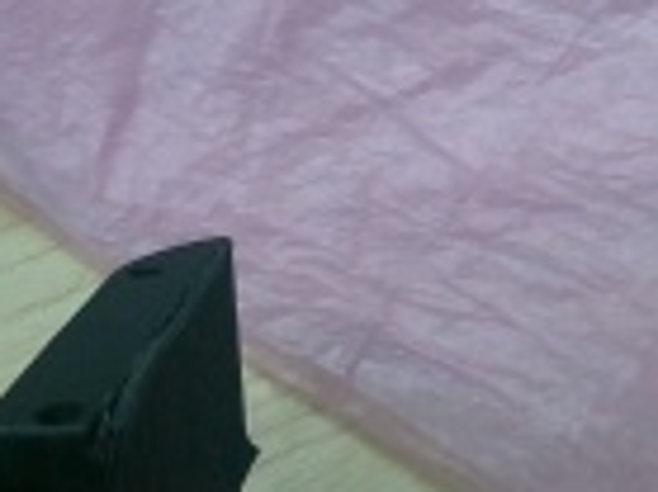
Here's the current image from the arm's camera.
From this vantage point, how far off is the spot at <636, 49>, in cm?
16.8 centimetres.

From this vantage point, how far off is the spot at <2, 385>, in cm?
14.7 centimetres.

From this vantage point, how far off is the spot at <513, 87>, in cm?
16.6 centimetres.

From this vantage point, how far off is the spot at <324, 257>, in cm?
15.2 centimetres.

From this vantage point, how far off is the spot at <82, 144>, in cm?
16.9 centimetres.

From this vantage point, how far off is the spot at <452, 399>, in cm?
13.7 centimetres.

